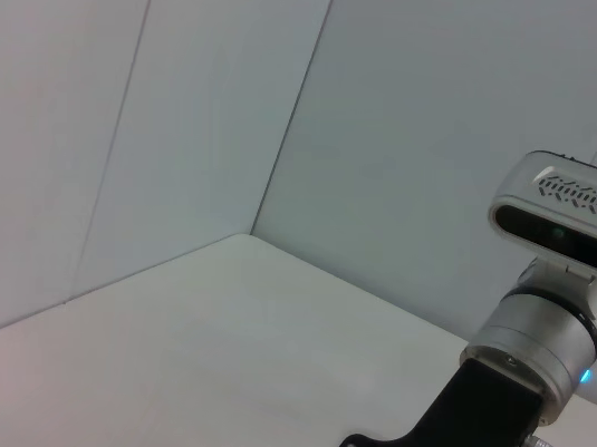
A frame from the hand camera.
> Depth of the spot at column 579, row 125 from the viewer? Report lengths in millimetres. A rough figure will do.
862
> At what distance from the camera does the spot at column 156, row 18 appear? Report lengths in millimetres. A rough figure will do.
596
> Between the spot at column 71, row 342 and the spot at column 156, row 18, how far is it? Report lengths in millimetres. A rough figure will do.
298
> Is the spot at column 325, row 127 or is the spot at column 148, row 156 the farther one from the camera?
spot at column 325, row 127
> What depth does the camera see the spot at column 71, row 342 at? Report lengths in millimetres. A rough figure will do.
617
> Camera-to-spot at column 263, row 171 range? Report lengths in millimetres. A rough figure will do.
974
